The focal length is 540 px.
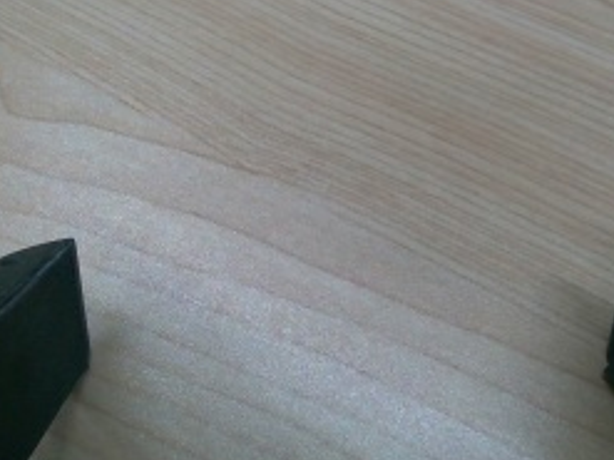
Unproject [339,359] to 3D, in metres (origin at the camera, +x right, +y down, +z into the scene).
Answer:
(0.006, 0.023, 0.096)

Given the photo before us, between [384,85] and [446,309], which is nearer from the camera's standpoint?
[446,309]

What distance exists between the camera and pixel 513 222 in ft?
0.35

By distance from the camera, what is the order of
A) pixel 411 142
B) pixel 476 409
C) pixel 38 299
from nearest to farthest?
pixel 38 299 < pixel 476 409 < pixel 411 142

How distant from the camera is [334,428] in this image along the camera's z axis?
9.1cm

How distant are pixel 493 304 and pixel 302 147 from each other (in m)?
0.05

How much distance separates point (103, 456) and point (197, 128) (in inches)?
2.64

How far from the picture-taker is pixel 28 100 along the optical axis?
0.12 metres

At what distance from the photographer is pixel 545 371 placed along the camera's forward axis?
9.5cm

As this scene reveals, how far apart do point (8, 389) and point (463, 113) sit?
100 millimetres

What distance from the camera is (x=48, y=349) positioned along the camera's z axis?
0.240ft

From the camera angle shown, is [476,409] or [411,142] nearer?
[476,409]

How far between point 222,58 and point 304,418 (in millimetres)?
83

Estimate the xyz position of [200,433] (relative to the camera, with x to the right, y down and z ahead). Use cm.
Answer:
(-1.8, 3.4, 9.1)

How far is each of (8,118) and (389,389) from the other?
9.9 centimetres

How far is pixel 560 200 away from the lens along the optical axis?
0.11 meters

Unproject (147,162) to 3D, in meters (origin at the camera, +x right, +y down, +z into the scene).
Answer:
(-0.034, -0.014, 0.114)

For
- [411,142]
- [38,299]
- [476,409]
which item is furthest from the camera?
[411,142]

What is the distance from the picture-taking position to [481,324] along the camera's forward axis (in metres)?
0.10

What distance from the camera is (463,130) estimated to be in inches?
4.63

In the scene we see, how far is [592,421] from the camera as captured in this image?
0.09 metres

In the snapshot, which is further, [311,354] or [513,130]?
[513,130]

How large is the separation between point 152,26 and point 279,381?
0.09 metres
